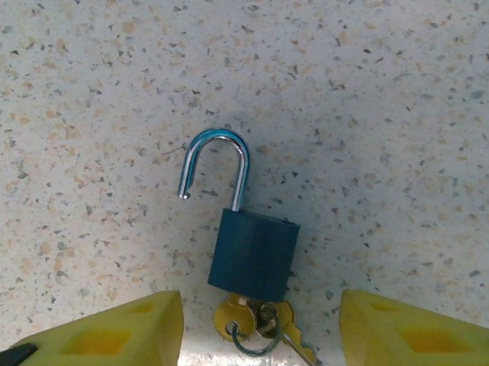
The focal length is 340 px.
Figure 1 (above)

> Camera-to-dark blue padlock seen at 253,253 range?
About 10.2 centimeters
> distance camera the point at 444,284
About 11.0 centimeters
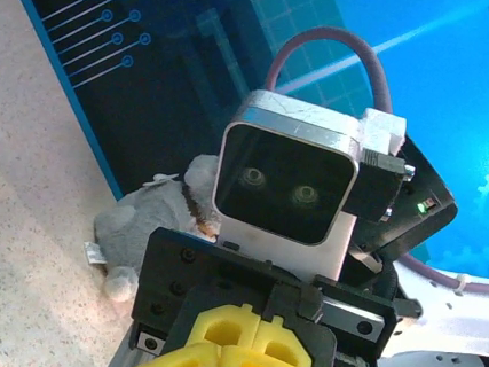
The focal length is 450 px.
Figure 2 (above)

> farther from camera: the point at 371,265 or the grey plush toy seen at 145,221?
The grey plush toy seen at 145,221
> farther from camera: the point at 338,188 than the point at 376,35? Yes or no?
No
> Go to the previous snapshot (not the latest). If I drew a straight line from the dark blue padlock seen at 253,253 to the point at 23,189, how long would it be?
About 8.3 centimeters
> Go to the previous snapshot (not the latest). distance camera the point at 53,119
About 11.8 centimeters
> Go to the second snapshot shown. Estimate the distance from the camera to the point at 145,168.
About 70.4 centimeters
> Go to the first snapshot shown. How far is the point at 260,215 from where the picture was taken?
About 10.7 centimeters
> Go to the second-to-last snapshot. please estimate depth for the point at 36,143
About 11.8 centimeters
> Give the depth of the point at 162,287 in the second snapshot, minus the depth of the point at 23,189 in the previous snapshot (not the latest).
5.7 centimeters
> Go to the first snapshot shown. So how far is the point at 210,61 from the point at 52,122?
About 5.8 centimeters
